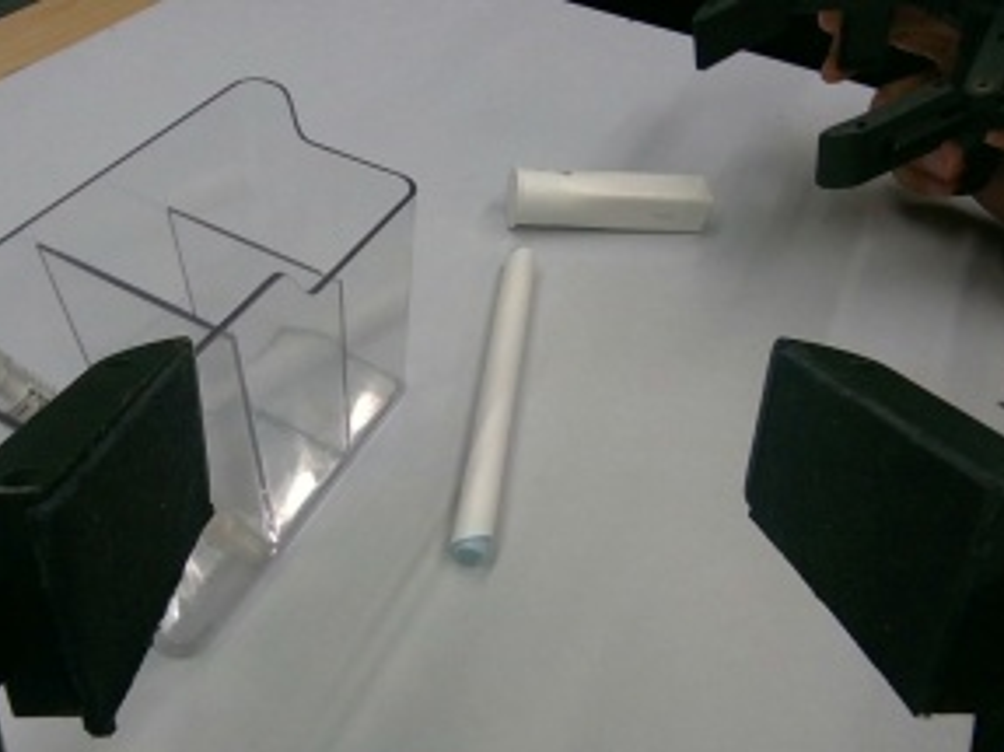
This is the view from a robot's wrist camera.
With pixel rows counted downward from the top edge, which has the larger row number, the barrel or the cap located at column 606, row 201?
=> the barrel
If you convert top-origin pixel y to y-up coordinates using y' = height - y, which has the larger y', the cap located at column 606, row 201 or the barrel?
=> the cap
